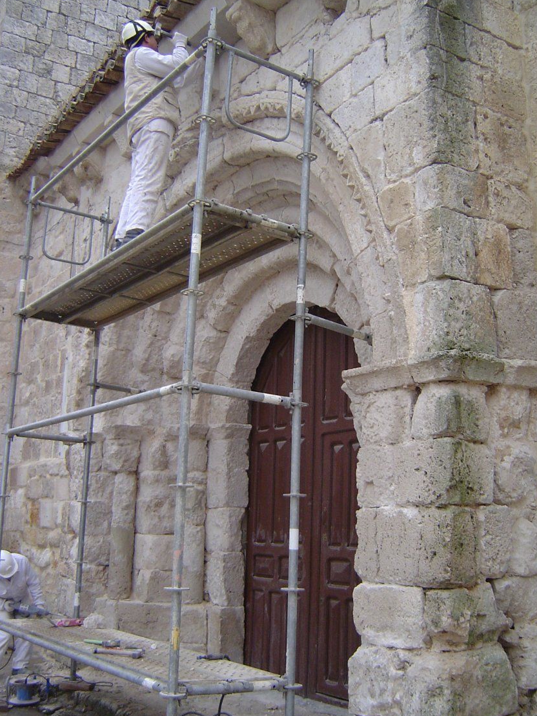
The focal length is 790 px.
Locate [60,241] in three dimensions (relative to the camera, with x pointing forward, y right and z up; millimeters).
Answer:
(6934, -1831, 1025)

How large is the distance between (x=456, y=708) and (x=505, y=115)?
2513 mm

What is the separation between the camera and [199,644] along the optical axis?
510cm

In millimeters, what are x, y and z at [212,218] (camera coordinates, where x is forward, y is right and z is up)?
(3546, -252, 629)

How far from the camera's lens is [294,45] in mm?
4226

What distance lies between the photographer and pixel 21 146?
26.3 feet

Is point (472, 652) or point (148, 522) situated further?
point (148, 522)

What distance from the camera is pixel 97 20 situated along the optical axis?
8.64 metres

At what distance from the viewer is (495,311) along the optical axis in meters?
3.32

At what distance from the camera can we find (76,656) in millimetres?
3825

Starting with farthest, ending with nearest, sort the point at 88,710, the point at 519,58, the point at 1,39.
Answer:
1. the point at 1,39
2. the point at 88,710
3. the point at 519,58

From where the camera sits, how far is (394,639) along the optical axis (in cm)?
308

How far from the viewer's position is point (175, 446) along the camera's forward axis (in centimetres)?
563

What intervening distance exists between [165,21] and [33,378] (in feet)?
11.6

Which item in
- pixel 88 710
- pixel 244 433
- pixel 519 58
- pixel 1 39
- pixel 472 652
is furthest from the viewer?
pixel 1 39

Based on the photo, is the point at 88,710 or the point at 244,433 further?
the point at 244,433

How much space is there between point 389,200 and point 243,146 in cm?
141

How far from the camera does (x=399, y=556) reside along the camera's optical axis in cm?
311

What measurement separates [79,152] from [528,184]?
4.02m

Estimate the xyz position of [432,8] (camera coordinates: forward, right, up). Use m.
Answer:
(3.40, 0.71, 1.52)

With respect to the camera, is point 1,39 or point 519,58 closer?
point 519,58

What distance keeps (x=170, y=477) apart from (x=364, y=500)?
97.9 inches

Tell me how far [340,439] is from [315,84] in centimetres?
198
